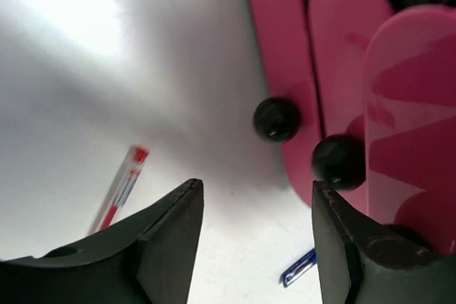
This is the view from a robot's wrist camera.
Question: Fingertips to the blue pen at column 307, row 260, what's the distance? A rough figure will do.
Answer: About 25cm from the blue pen at column 307, row 260.

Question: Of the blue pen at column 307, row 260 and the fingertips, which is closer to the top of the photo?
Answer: The fingertips are nearer the top of the photo than the blue pen at column 307, row 260.

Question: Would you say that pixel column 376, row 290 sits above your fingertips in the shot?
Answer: No.

